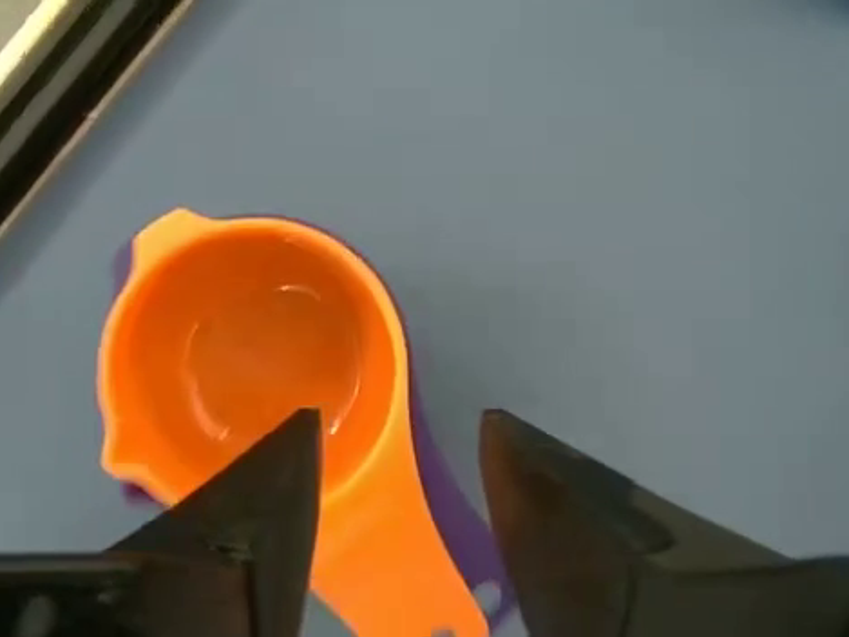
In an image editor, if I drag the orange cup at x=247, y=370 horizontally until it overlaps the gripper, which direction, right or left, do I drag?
Right
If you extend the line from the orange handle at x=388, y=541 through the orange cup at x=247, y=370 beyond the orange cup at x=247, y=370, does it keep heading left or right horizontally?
Left
